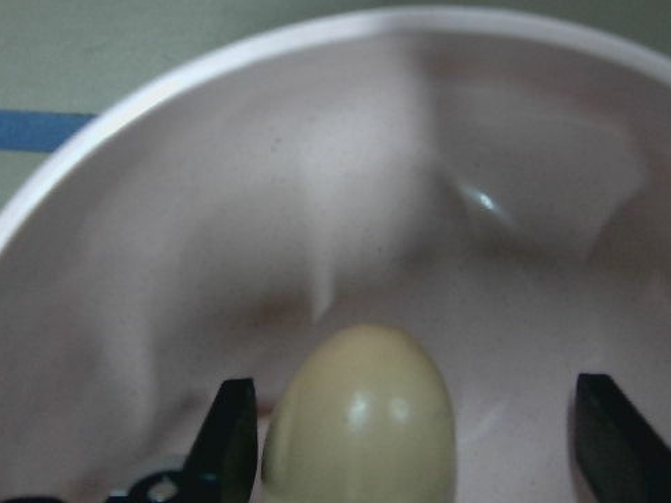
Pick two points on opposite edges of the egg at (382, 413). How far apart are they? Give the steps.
True size: about 3.9 cm
Edge pixels: (274, 413), (453, 413)
Apparent size = 453 - 274 = 179 px
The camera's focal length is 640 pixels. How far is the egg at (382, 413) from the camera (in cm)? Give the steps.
Depth = focal length * true size / apparent size = 640 * 3.9 / 179 = 13.9 cm
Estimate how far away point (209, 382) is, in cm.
15.6
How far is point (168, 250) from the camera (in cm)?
14.2
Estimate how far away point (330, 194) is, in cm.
15.3
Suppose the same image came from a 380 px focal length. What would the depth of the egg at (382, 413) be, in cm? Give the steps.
Depth = focal length * true size / apparent size = 380 * 3.9 / 179 = 8.3 cm
